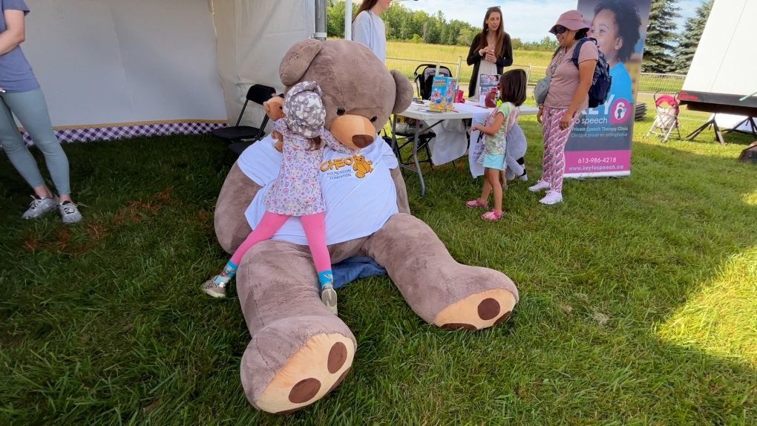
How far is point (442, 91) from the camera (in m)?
3.846
